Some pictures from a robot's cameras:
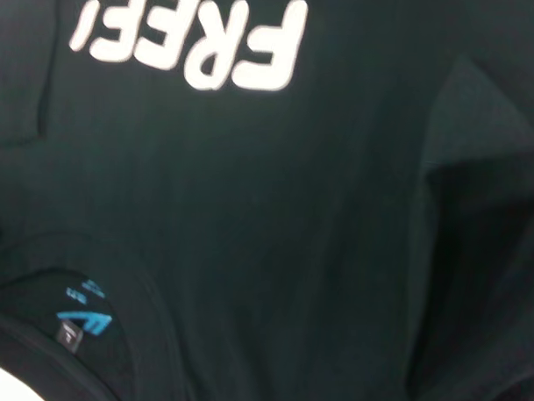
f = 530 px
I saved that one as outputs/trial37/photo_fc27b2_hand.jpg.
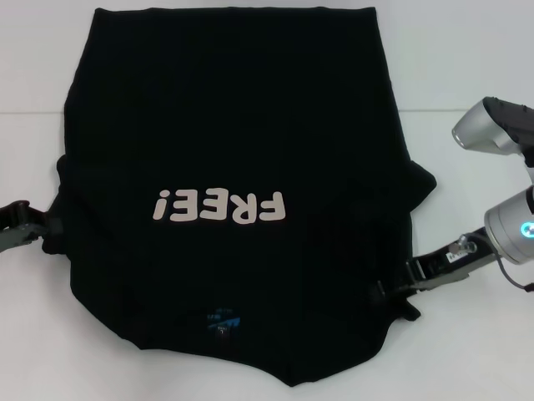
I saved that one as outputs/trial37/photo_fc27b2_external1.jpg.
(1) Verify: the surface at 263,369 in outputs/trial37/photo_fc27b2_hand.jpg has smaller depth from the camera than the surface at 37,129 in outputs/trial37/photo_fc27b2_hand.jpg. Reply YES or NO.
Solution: YES
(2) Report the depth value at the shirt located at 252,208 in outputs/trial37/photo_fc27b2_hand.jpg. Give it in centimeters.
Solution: About 25.6cm.
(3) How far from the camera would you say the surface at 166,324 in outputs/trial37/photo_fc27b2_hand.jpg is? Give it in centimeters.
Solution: It's roughly 26.5cm from the lens.
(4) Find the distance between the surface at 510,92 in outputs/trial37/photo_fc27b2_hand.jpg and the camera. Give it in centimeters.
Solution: It's roughly 20.9cm from the lens.
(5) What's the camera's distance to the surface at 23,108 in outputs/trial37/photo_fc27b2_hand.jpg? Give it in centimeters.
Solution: Its depth is about 36.0cm.
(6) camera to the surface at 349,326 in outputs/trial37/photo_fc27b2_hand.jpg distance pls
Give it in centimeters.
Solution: It's roughly 22.0cm from the lens.
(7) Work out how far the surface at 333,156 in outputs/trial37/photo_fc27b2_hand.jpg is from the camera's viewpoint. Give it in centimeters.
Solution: That's 24.1cm.
